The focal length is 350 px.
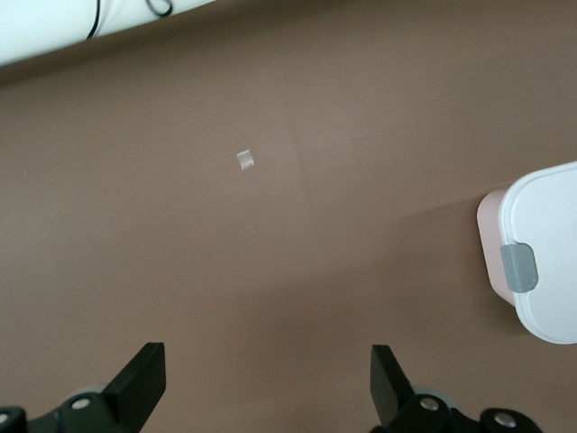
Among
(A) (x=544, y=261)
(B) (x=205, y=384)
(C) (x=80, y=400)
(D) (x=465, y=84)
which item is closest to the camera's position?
(C) (x=80, y=400)

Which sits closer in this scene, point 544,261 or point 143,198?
point 544,261

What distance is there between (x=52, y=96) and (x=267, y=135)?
397 mm

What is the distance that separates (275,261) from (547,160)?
488mm

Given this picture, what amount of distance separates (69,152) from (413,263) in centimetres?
64.8

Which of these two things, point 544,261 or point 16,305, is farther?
point 16,305

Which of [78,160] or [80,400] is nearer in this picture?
[80,400]

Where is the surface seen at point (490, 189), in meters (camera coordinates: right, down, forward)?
(0.336, -0.051, 0.585)

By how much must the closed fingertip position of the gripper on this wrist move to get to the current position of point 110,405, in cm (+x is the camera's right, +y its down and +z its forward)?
(-4.7, -0.3, -5.4)

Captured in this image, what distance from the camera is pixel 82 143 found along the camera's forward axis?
2.060 ft

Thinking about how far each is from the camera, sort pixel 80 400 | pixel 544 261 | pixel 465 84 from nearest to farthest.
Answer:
1. pixel 80 400
2. pixel 544 261
3. pixel 465 84

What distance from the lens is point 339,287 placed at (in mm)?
619

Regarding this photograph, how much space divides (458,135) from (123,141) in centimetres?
58.3

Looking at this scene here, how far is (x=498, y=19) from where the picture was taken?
0.562 meters

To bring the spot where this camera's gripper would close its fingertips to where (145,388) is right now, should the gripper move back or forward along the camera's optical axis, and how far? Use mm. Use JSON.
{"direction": "back", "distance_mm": 34}

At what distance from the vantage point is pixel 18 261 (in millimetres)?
656

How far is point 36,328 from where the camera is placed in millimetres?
665

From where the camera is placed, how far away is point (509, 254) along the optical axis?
0.453 m

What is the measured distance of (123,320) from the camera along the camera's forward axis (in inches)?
25.64

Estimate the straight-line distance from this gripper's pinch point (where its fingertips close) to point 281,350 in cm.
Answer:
50.3

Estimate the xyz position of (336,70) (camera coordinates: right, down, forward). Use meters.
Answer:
(0.076, -0.251, 0.586)

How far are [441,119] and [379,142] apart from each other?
0.109 metres

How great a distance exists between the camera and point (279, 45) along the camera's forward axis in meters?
0.588

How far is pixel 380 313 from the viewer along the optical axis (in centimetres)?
61.9

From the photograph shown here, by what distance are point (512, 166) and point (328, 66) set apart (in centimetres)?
35.0

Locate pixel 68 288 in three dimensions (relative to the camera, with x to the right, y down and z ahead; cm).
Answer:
(-42.1, 12.8, 65.4)

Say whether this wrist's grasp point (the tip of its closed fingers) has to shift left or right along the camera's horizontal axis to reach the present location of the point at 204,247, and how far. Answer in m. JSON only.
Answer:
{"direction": "left", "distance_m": 0.146}
